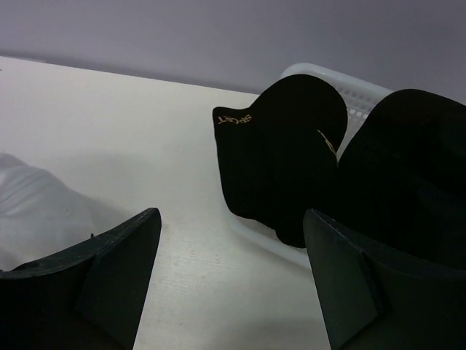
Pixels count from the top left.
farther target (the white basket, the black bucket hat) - The white basket.
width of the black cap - 14.1 cm.
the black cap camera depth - 30.6 cm.
